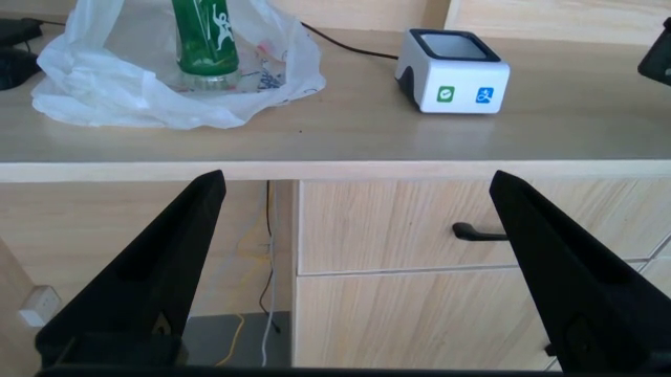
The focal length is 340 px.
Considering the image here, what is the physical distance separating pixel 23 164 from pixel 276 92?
0.679ft

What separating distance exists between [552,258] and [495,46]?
62.0 centimetres

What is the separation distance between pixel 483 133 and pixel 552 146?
0.068 m

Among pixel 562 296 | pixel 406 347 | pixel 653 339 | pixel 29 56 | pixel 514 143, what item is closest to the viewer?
pixel 653 339

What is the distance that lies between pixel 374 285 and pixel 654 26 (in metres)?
0.874

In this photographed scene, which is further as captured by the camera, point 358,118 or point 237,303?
point 237,303

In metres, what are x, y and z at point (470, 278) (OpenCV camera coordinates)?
(0.172, 0.104, 0.432)

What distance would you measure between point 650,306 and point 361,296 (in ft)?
1.207

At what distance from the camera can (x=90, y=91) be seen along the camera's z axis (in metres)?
0.260

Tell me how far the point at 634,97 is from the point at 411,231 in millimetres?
361

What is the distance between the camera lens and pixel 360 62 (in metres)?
0.480

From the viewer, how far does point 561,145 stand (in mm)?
345

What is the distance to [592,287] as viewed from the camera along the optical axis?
0.249 feet

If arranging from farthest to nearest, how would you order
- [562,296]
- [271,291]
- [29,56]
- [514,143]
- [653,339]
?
[271,291] > [29,56] > [514,143] > [562,296] > [653,339]

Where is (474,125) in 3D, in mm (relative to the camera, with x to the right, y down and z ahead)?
(148, -74, 360)

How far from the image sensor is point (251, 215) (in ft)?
2.897

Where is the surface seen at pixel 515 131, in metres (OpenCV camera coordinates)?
(0.189, -0.066, 0.356)

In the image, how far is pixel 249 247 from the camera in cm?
95.7

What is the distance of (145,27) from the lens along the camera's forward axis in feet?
1.437

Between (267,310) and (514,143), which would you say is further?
(267,310)

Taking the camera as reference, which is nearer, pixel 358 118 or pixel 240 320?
pixel 358 118

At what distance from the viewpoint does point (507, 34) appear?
28.59 inches

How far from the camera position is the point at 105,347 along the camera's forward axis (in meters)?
0.062
